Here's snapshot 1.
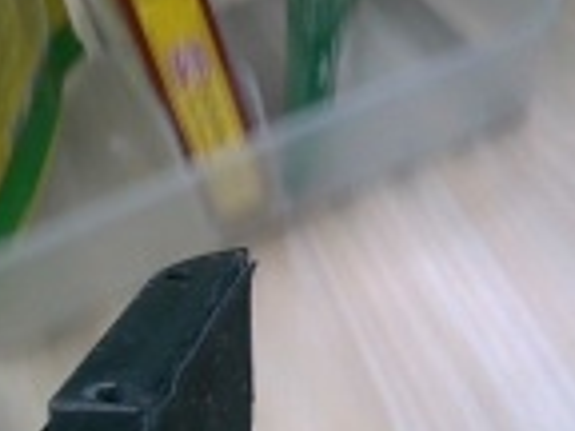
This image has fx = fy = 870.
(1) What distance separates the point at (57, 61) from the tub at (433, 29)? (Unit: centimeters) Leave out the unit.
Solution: 14.7
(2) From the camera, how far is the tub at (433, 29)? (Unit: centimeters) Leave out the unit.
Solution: 35.5
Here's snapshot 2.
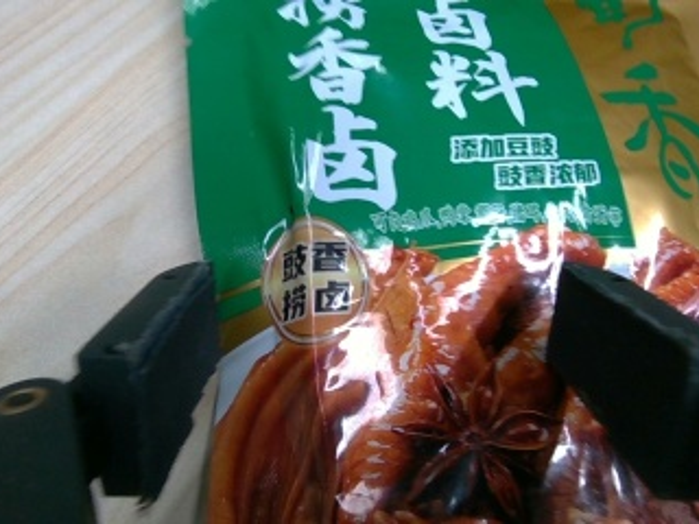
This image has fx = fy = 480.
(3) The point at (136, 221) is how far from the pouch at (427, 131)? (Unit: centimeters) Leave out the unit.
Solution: 7.4
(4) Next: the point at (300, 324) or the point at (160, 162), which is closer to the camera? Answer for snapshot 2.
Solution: point at (300, 324)
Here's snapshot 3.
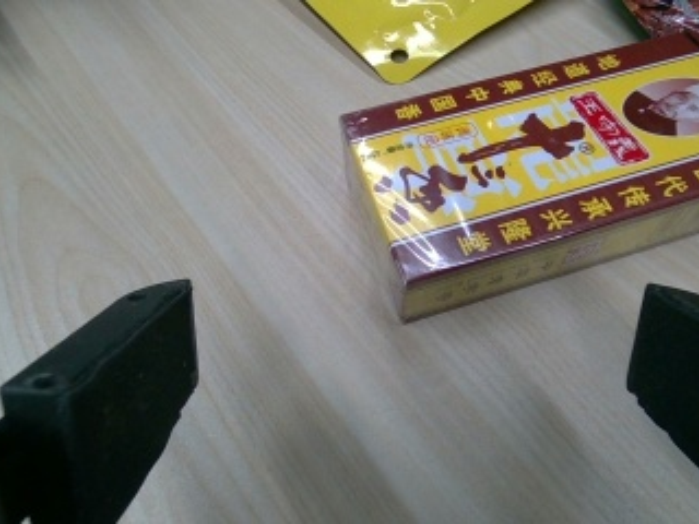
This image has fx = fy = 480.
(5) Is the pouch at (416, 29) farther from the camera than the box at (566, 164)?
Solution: Yes
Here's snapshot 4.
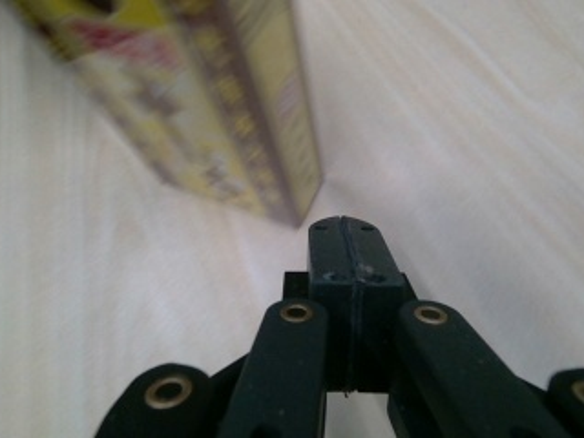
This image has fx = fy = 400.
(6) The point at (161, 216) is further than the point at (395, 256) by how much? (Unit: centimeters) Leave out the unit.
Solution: 2.0
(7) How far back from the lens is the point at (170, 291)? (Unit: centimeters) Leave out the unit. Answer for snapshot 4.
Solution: 13.2
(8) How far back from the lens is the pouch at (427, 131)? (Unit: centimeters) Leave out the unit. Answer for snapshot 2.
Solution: 11.3
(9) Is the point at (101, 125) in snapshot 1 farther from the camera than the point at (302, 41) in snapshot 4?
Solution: Yes
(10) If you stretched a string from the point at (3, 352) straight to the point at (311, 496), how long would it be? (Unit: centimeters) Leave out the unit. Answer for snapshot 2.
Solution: 7.7
